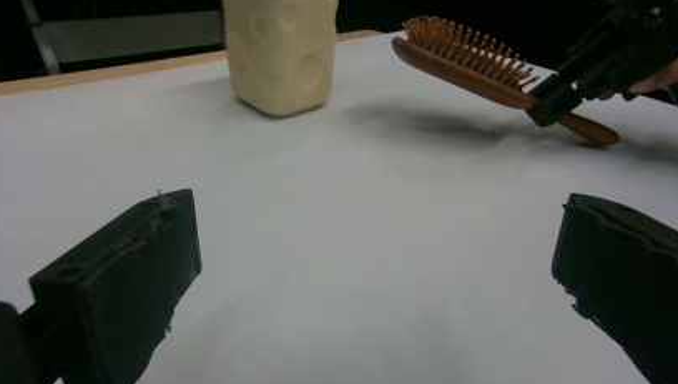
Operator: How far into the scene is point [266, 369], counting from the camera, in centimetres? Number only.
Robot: 15.3
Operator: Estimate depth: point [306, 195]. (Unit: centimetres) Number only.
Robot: 25.3
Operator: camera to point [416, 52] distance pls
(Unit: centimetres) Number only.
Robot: 30.2
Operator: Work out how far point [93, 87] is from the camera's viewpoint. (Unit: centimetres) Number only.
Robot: 36.8
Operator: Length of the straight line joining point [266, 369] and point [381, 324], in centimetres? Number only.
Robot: 5.7
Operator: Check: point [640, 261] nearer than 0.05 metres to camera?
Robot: No.
